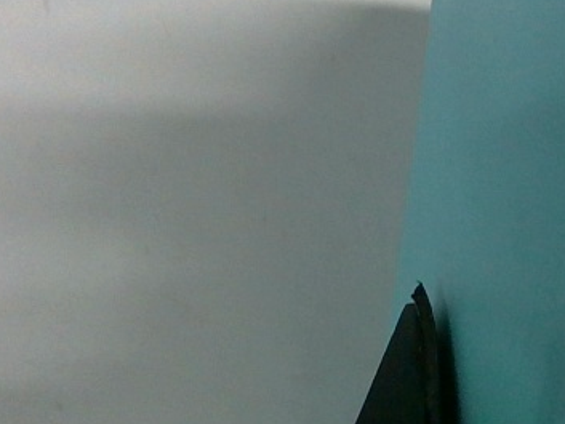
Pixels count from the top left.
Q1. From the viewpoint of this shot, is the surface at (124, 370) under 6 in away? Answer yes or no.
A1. No.

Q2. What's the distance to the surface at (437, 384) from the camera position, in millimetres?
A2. About 85 mm.

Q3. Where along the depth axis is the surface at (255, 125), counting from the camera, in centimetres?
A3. About 20.6 cm.

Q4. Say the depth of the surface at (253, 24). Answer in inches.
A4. About 8.0 in.

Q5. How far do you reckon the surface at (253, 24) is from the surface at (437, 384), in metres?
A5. About 0.146 m.

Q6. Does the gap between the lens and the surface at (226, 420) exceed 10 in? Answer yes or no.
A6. No.

